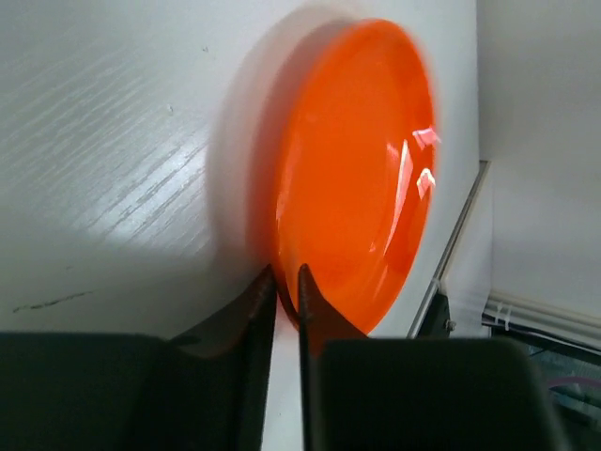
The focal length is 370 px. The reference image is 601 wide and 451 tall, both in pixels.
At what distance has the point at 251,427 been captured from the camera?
0.071 m

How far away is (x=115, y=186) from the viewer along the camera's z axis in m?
0.094

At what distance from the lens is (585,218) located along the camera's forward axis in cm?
43.7

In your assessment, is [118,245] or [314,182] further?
[314,182]

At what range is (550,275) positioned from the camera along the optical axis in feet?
1.731

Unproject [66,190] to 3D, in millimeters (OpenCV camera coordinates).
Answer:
(-55, -9, 85)

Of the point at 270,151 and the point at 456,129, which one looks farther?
the point at 456,129

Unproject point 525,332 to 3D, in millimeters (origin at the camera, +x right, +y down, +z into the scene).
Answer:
(352, 161, 572)

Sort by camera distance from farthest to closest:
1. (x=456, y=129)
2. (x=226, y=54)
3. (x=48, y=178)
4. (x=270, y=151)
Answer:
(x=456, y=129), (x=270, y=151), (x=226, y=54), (x=48, y=178)

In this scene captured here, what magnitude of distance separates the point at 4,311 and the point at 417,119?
0.212 metres

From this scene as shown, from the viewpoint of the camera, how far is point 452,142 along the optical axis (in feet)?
1.058

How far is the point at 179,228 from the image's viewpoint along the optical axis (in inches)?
4.41

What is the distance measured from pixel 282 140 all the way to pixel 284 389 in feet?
0.368

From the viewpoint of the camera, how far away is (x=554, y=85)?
0.353 m

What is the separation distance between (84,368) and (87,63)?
0.079m

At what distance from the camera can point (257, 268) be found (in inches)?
5.67

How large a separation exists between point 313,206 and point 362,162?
1.71 inches

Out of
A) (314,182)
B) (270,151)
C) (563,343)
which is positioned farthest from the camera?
(563,343)

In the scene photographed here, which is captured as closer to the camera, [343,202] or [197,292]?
[197,292]

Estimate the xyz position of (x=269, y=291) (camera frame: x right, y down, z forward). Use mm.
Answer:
(-10, 20, 117)

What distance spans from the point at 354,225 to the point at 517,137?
320 millimetres

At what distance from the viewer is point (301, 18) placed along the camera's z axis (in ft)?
0.461

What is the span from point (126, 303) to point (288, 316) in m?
0.071
